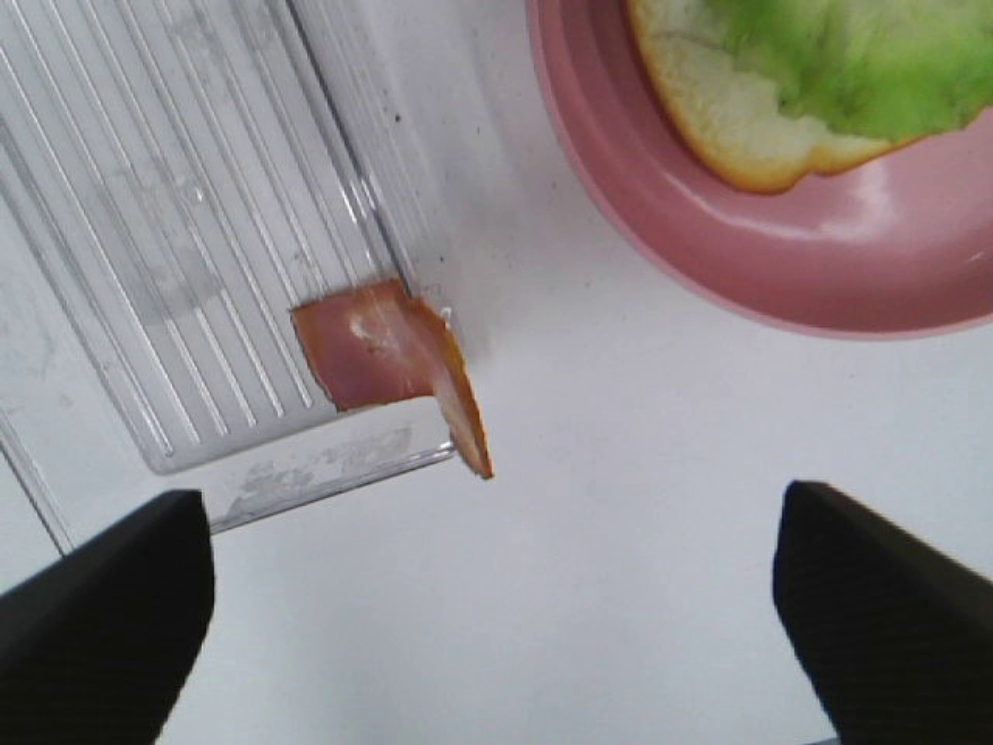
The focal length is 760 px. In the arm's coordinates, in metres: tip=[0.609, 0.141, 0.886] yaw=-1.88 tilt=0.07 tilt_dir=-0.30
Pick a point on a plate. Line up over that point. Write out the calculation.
Plate: at (874, 249)
Spot straight below the gripper: (486, 302)
Offset right in the picture ≈ 0.125 m
Offset up in the picture ≈ 0.023 m
Picture right, in the arm's axes = (cos(yaw), sin(yaw)) = (cos(-1.88), sin(-1.88)) = (-0.304, -0.953)
Picture up, in the arm's axes = (-sin(yaw), cos(yaw)) = (0.953, -0.304)
Move = offset right × picture right + offset up × picture up = 0.125 × (-0.304, -0.953) + 0.023 × (0.953, -0.304) = (-0.016, -0.126) m
New position = tip + move = (0.609, 0.141) + (-0.016, -0.126) = (0.593, 0.015) m
Distance to move = √((-0.016)² + (-0.126)²) = 0.127 m
Already lined up (within 0.02 m)? 0.127 ≥ 0.02, so no
